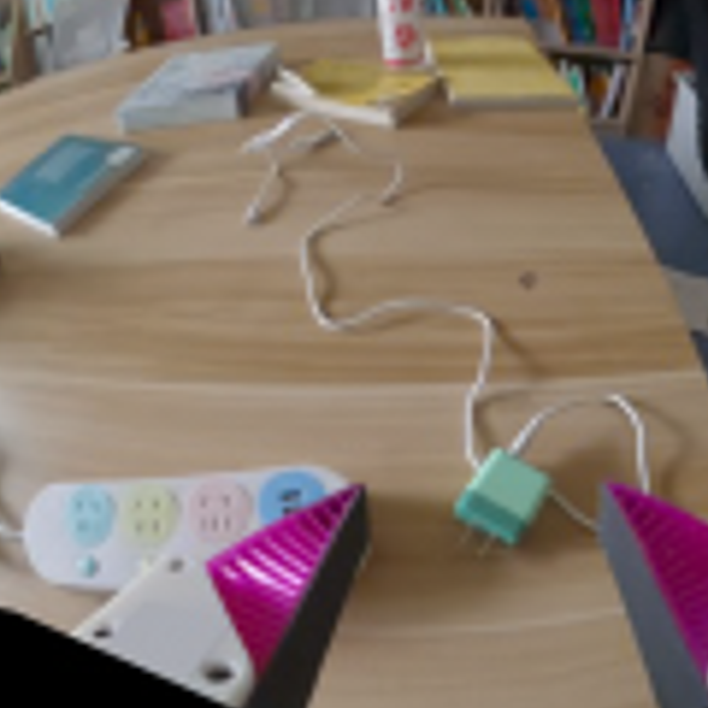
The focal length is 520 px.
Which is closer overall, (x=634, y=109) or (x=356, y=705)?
(x=356, y=705)

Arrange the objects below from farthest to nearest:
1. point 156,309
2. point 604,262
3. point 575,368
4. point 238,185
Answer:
point 238,185, point 156,309, point 604,262, point 575,368

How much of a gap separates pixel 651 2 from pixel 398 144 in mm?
1757

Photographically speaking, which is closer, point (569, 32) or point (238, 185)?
point (238, 185)

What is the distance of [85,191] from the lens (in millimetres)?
571

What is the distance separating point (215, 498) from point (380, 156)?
426mm

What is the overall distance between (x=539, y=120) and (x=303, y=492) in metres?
0.559

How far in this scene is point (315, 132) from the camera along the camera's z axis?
2.015ft

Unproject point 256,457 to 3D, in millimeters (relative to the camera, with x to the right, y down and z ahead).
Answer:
(-69, 71, 345)

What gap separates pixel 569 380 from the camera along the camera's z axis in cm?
34.8

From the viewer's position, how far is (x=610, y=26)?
1585 mm

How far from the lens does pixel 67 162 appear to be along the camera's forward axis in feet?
2.090

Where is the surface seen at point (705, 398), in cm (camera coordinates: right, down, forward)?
(25.5, 4.0, 31.8)

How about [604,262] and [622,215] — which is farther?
[622,215]

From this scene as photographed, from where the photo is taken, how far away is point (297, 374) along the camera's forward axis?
385 millimetres

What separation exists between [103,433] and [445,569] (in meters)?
0.272

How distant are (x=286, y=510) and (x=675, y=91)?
87.92 inches

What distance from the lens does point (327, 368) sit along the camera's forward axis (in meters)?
0.384

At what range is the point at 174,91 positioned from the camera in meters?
0.670

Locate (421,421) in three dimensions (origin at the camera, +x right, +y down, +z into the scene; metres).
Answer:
(0.045, 0.046, 0.347)

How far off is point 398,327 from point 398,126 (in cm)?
33.5

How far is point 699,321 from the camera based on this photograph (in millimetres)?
1236

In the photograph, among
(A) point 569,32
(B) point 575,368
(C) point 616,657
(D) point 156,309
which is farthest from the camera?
(A) point 569,32
